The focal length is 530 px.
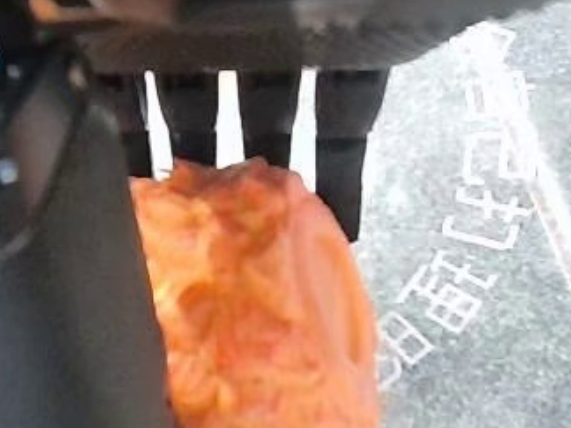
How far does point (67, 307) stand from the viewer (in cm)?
5.0

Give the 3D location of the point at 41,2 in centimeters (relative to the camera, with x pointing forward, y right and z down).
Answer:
(5.0, -2.4, -2.1)

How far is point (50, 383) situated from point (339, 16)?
4.7 cm

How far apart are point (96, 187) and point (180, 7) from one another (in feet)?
0.064

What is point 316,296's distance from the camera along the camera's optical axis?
0.356 ft

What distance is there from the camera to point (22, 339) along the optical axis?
46mm

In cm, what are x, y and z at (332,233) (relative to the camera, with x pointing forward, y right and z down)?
(11.9, 1.0, 0.4)

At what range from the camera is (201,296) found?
10.0 centimetres

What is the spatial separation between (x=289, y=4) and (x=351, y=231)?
0.096 meters

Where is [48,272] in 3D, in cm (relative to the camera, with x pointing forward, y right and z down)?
(4.7, -2.2, 0.5)

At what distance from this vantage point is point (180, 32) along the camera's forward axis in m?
0.062

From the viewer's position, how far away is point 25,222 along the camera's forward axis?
0.044 m

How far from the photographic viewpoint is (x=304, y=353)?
10.1cm

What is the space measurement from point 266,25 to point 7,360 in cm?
4.2

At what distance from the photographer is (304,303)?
10.4cm

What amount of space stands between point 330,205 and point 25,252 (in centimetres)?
9.7

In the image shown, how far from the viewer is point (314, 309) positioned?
0.349ft
